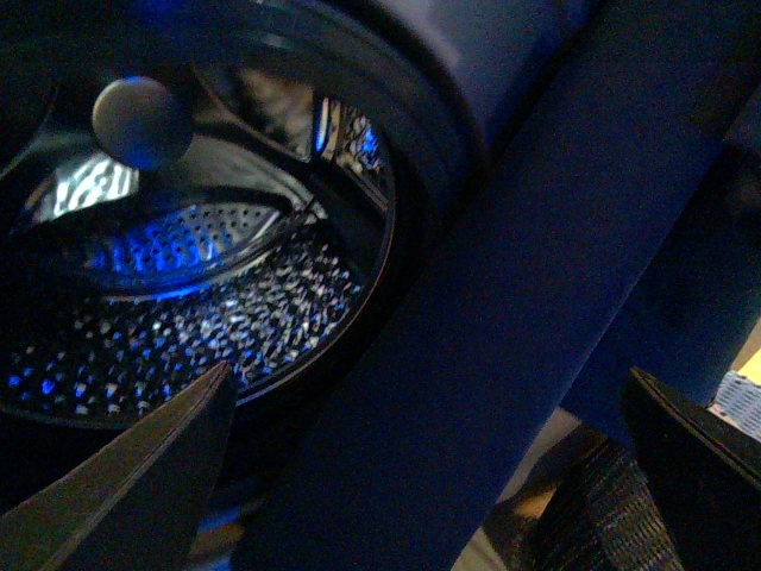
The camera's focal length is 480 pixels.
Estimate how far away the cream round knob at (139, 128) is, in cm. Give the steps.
Actual span ≈ 10.5 cm
Edge pixels: (119, 162), (164, 87)
Span in the image = √((164 - 119)² + (162 - 87)²) = 87 px
Depth = focal length × actual span / span in the image = 480 × 10.5 / 87 = 57.9 cm
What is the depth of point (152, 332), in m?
0.61
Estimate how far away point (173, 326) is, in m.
0.63
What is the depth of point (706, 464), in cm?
7.5
